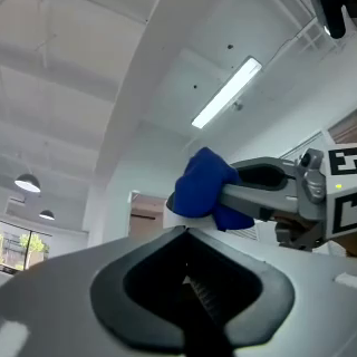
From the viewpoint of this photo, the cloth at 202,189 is 0.20 metres away.
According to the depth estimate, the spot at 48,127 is 2.79 metres from the camera.
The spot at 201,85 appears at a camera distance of 2.48 metres.
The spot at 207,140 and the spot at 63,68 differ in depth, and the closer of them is the spot at 63,68.
